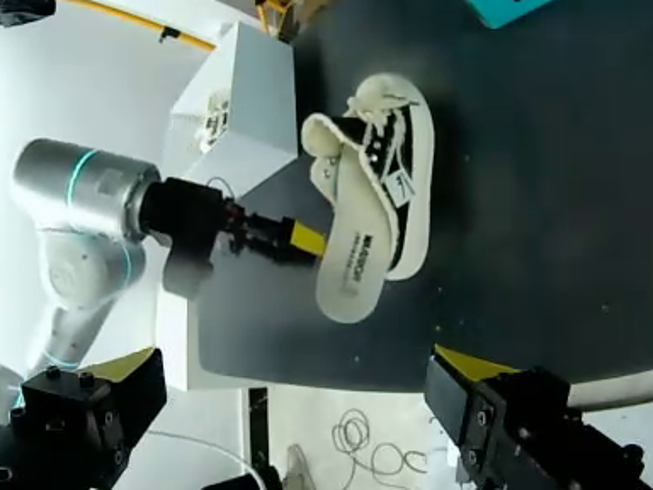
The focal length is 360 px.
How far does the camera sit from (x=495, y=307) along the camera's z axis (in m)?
0.320

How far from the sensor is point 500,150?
336mm

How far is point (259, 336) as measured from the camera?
0.614 metres

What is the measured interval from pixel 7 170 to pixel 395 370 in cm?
173.8

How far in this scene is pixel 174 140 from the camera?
838 mm

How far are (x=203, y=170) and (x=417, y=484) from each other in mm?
1249

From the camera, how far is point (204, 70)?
0.711 meters

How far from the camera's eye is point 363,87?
41.4 centimetres

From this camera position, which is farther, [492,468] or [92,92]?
[92,92]

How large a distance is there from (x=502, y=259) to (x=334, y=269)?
0.169 meters

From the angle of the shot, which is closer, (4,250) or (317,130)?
(317,130)

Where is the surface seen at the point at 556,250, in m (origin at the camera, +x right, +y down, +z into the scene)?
(0.211, 0.008, 0.281)

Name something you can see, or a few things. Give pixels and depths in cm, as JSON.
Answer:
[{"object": "shoe", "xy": [419, 165], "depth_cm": 38.4}]

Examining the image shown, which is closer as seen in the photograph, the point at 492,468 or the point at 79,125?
the point at 492,468

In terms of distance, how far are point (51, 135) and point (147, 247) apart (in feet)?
2.446

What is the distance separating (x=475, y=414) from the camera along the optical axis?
8.1 cm

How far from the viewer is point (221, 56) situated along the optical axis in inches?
26.55

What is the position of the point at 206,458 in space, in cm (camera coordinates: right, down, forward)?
(-59.8, 112.3, 156.1)
